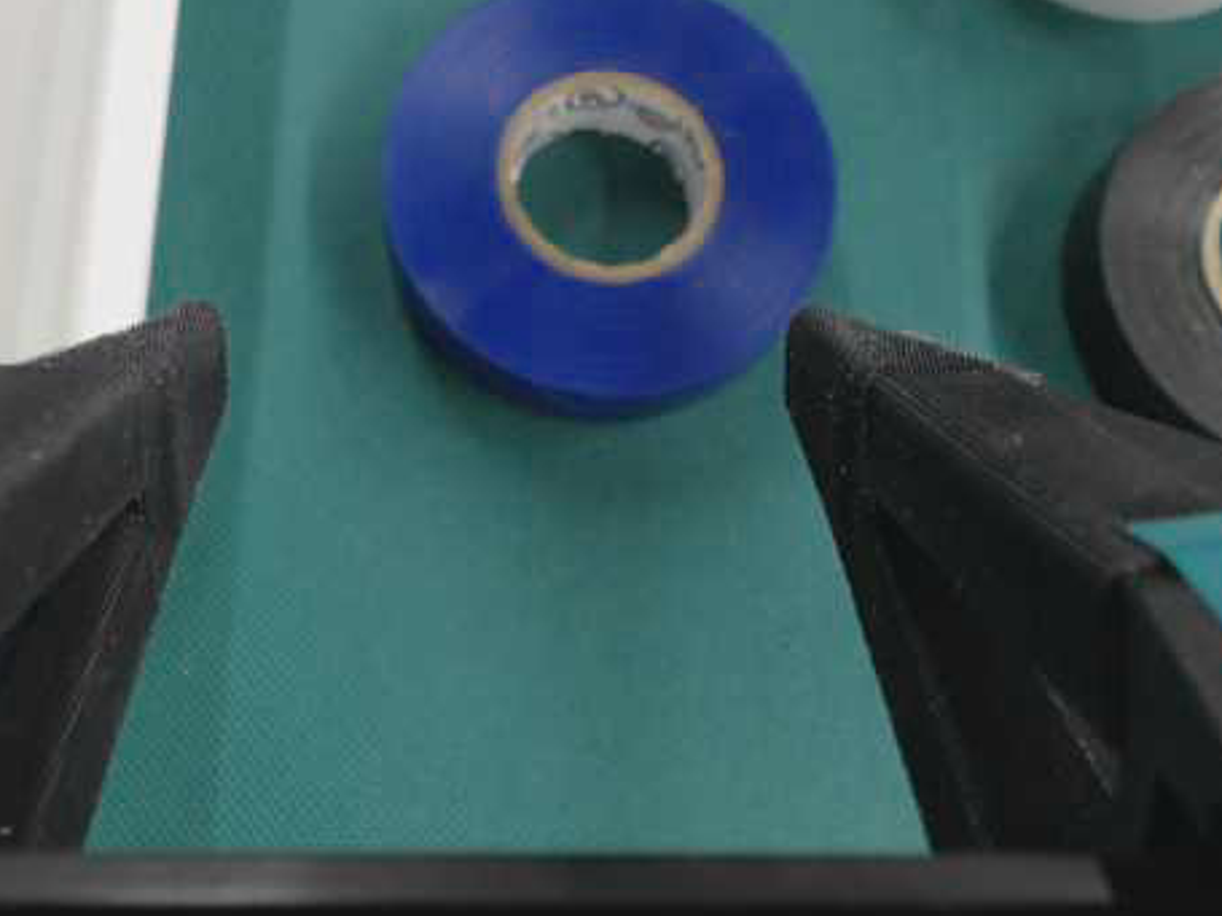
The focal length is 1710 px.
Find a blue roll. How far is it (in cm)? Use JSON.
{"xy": [635, 57], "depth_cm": 28.4}
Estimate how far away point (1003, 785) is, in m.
0.121
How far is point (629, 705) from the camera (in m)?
0.266
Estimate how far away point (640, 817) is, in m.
0.260
